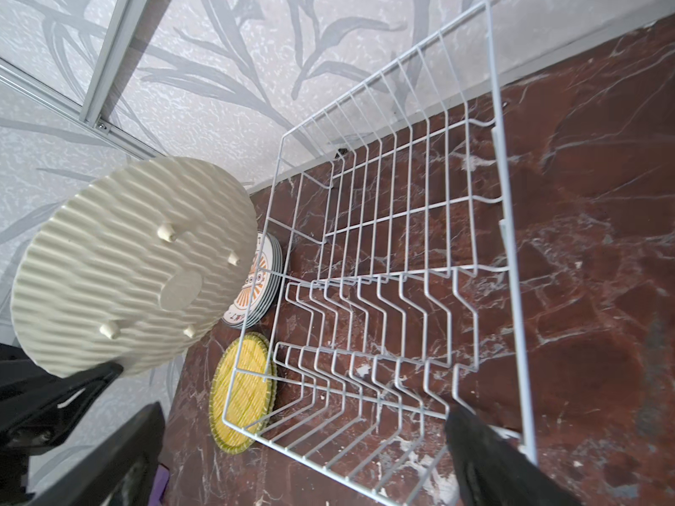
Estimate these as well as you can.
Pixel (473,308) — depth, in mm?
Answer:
~337 millimeters
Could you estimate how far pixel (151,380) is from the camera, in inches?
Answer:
~27.4 inches
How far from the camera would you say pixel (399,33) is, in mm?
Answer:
~410 millimeters
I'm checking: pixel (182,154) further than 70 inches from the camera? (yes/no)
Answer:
no
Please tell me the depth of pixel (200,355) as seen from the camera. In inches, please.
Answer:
~26.2 inches
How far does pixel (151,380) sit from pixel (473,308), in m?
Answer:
~0.780 meters
